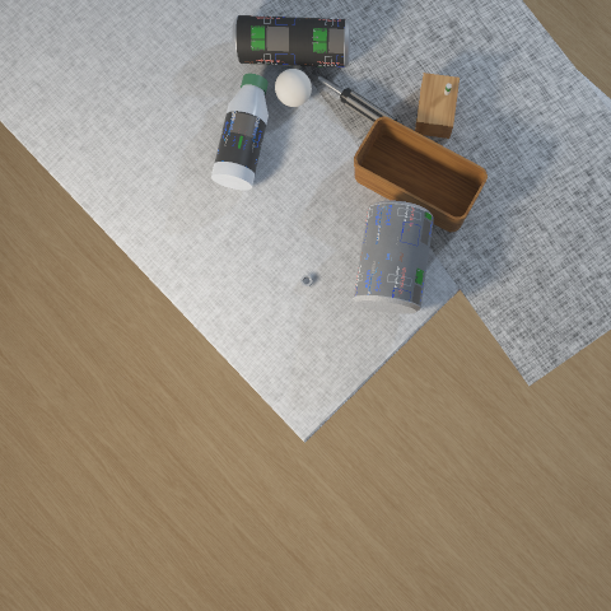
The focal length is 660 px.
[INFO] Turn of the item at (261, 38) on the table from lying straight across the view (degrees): 3
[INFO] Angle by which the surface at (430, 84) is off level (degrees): 0
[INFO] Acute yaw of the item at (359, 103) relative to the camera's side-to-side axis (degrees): 36
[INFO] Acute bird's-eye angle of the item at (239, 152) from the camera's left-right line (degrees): 78
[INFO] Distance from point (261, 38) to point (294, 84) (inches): 2.5
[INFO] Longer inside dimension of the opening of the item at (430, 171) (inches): 5.3
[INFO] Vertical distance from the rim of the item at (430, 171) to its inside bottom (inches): 1.8
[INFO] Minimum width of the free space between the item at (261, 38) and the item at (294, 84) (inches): 0.3
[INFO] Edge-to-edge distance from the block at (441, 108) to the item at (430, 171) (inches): 0.7
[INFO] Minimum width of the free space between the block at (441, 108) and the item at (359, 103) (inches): 0.8
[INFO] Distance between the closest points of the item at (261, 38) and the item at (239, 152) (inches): 0.8
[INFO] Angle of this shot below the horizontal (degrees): 79
